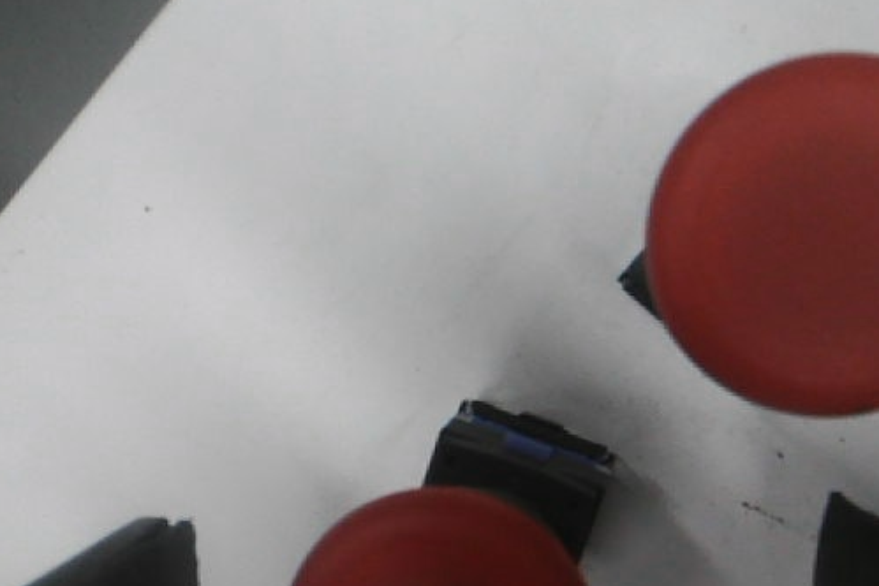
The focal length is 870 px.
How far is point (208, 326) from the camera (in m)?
0.181
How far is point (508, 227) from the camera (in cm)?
17.0
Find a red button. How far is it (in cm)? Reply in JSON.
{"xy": [837, 215], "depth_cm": 9.1}
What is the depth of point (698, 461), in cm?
17.0
